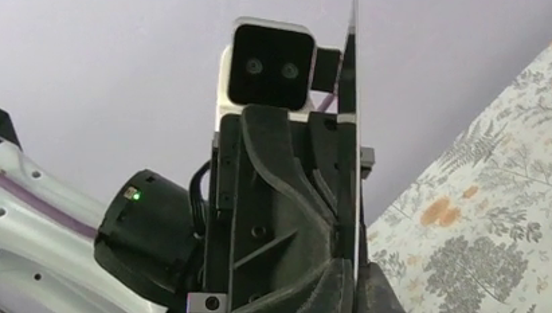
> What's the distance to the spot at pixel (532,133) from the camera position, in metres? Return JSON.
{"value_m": 0.640}
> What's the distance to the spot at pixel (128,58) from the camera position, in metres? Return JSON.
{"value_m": 0.809}
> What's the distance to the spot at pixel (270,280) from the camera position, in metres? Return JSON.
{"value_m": 0.231}
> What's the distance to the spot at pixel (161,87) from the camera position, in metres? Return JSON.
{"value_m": 0.819}
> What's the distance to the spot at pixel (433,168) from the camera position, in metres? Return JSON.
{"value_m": 0.786}
